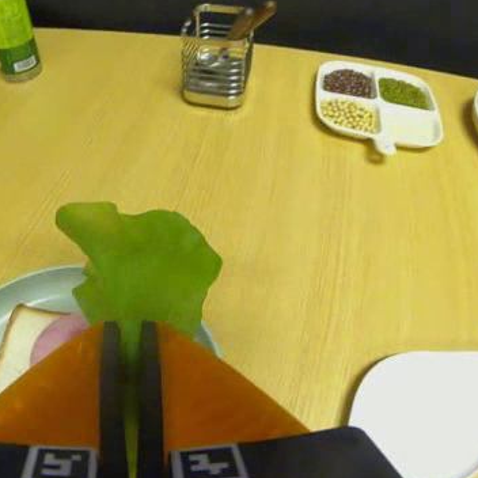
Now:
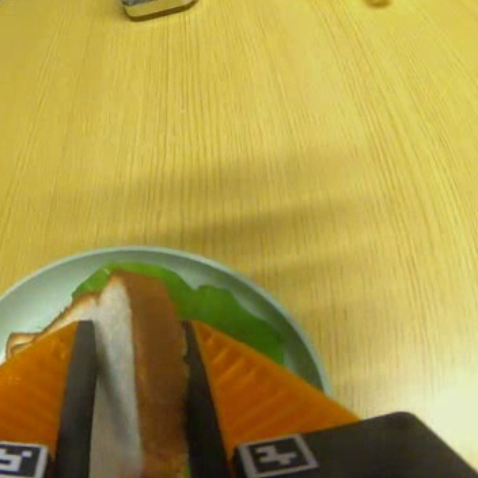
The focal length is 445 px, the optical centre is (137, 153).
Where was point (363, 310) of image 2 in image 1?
[259, 365]
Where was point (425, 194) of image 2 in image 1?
[334, 306]
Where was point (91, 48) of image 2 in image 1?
[146, 110]
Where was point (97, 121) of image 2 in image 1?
[129, 174]
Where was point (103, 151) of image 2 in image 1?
[126, 199]
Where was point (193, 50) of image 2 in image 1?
[222, 145]
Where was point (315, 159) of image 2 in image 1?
[272, 258]
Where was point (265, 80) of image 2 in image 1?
[263, 188]
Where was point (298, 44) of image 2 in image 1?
[300, 168]
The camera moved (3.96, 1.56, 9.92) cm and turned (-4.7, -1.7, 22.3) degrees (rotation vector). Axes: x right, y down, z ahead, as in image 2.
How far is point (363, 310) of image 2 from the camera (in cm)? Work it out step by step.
Match in image 1: (259, 365)
Lens distortion: too large to triangulate
Depth ≈ 18.3 cm
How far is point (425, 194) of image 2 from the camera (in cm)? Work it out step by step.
Match in image 1: (334, 306)
Lens distortion: too large to triangulate
Depth ≈ 21.0 cm
